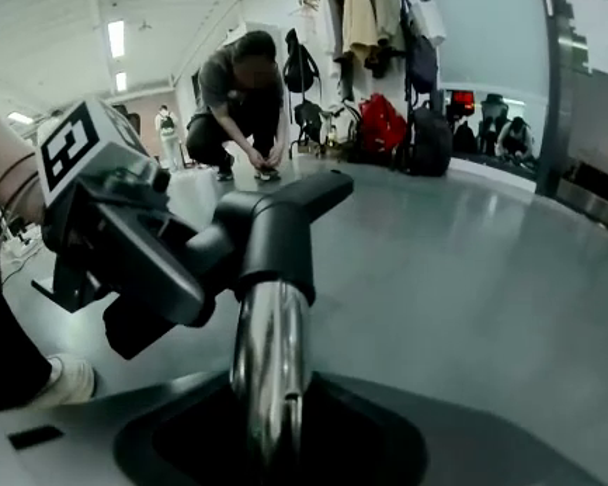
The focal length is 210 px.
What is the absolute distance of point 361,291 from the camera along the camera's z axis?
35.5cm

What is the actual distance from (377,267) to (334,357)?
0.733 ft

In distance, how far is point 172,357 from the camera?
9.16 inches

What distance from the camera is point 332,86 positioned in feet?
5.727

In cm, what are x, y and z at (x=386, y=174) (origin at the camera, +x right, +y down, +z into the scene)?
(50.4, -41.3, 126.1)

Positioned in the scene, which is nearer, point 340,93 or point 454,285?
point 454,285

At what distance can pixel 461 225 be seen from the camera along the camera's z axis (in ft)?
2.027

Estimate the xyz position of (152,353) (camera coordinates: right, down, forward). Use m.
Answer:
(-0.217, 0.158, 0.233)

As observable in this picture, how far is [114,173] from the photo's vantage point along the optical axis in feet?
0.355

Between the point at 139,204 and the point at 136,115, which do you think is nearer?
the point at 139,204

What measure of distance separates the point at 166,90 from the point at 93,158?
27.145 feet

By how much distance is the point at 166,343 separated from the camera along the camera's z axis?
0.253m

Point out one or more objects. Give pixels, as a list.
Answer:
- chrome wand (271, 344)
- crouching person (242, 86)

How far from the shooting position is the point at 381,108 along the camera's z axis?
129.5cm

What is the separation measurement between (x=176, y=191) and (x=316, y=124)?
1.295 meters

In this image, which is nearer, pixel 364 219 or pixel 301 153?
pixel 364 219

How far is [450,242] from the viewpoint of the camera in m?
0.516

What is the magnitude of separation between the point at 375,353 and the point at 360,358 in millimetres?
23
